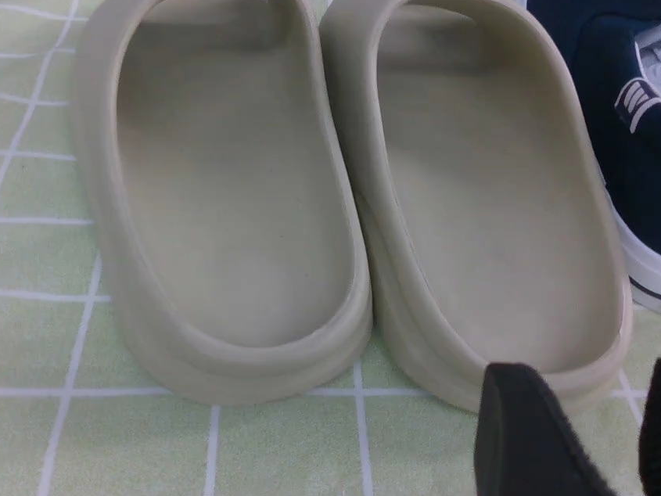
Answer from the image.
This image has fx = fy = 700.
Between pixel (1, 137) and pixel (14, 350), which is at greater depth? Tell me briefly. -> Given pixel (1, 137) and pixel (14, 350), the farther one from the lens is pixel (1, 137).
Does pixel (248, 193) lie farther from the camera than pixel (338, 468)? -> yep
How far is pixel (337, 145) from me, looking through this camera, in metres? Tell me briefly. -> In camera coordinates, pixel (337, 145) has a depth of 0.259 m.
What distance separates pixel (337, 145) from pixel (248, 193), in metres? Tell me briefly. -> Pixel (248, 193) lies at a distance from pixel (337, 145) of about 0.039 m.
